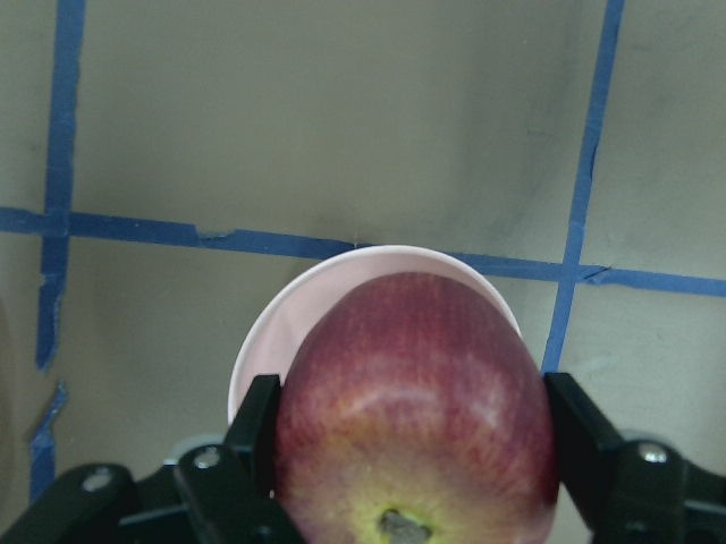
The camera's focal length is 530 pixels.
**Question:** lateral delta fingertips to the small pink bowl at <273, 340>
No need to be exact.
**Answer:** Roughly 5 centimetres to the left.

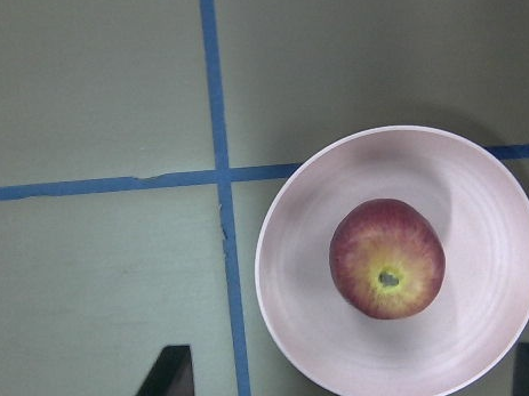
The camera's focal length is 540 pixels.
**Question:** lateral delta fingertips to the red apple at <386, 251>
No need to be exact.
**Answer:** Roughly 3 centimetres to the right.

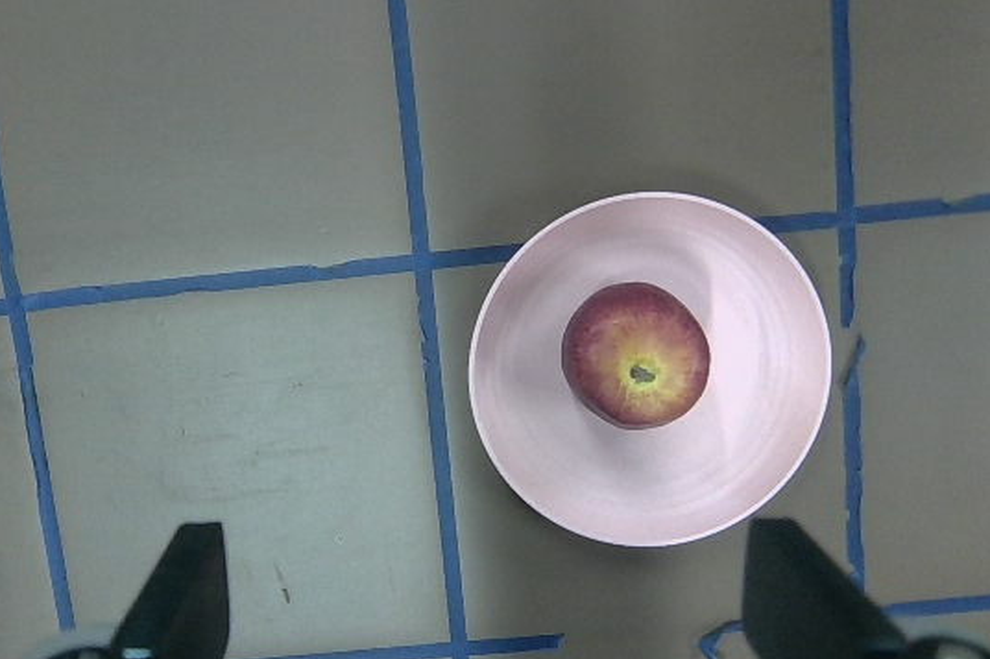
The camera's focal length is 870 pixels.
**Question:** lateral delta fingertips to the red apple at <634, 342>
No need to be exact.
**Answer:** Roughly 9 centimetres to the right.

